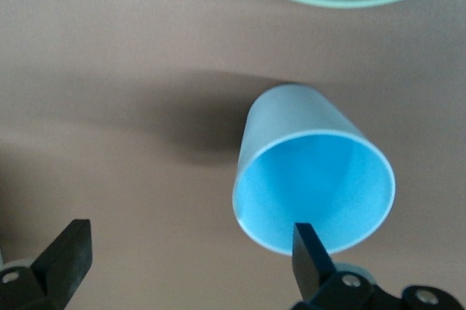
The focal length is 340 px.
The blue cup: how far in front of the fingers, along the direction the hand points in mm? A rough figure will do.
Answer:
Around 68 mm
How far is the blue cup laterally from where the fingertips are in mm? A rough figure will do.
Answer:
Right by 74 mm
To center the gripper's aim on the blue cup, which vertical direction in the camera picture?
Answer:
Up
